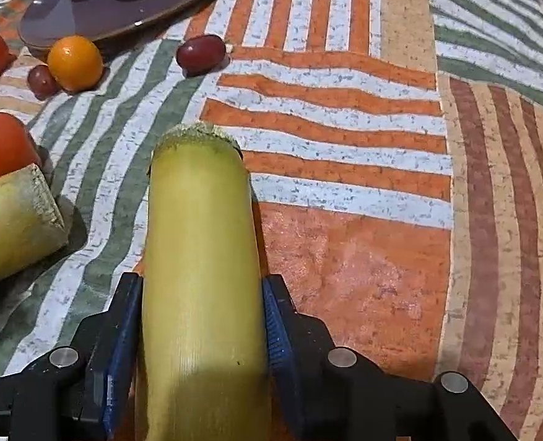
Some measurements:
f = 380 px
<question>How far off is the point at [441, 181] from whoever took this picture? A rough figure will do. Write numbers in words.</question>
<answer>fifteen centimetres</answer>
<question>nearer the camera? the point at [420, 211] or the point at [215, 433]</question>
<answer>the point at [215, 433]</answer>
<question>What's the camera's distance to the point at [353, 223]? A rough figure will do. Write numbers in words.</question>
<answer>fourteen centimetres</answer>
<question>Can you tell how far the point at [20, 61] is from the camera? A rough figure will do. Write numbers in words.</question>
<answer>twenty-three centimetres</answer>
